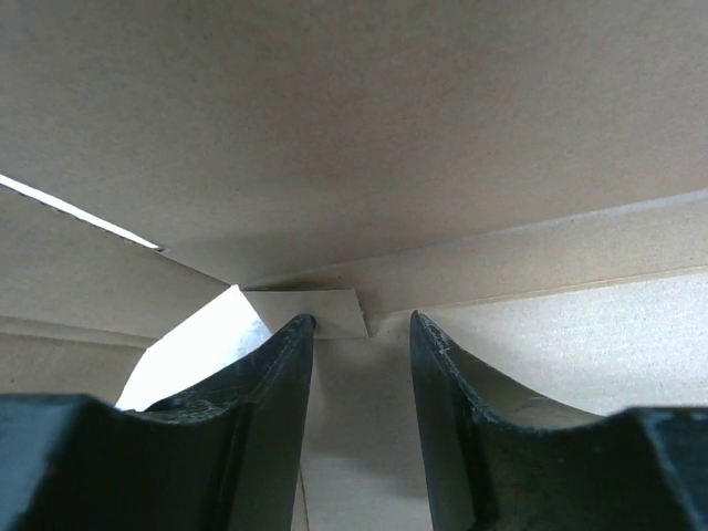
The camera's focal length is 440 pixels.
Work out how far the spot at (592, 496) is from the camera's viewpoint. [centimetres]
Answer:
3.7
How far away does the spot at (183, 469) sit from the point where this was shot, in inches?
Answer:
2.0
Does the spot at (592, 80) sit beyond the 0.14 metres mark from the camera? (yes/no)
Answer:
No.
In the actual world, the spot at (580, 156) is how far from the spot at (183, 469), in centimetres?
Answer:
9.7
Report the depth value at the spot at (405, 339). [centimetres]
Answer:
15.6
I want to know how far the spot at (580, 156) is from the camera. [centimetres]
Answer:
9.7
